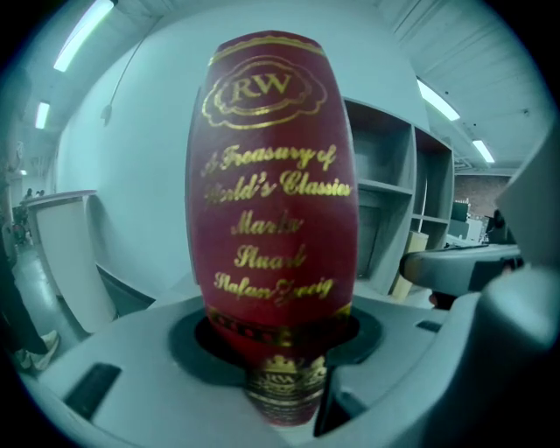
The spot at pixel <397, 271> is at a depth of 32.9 centimeters.
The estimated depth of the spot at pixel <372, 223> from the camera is 42.5 centimeters.
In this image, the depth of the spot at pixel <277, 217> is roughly 4.8 centimeters.
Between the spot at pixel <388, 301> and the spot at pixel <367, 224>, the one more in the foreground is the spot at pixel <388, 301>.
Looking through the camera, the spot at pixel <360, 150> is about 37.1 centimeters away.
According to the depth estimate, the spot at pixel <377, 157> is 36.9 centimeters from the camera.
